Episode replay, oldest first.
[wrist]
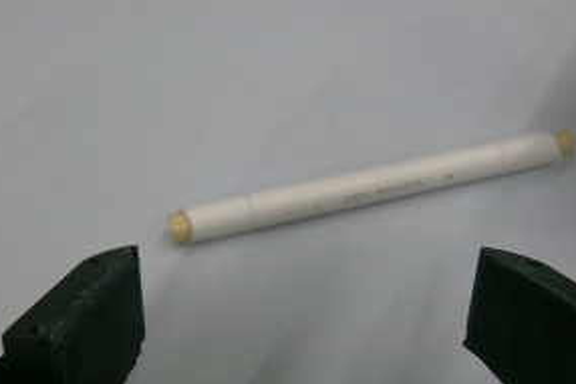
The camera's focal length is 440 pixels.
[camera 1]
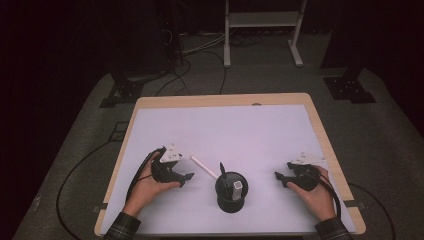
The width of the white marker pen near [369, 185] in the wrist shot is 0.5 inches.
